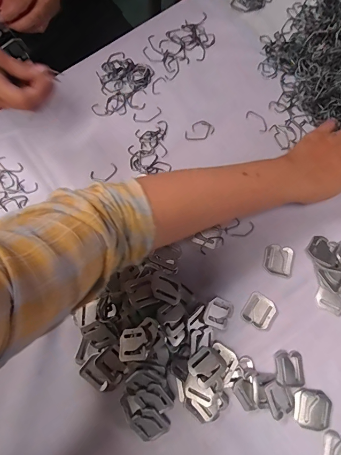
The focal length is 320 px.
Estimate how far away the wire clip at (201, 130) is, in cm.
46.1
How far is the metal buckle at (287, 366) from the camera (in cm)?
38.5
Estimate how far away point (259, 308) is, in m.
0.40
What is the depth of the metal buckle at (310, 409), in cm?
37.5
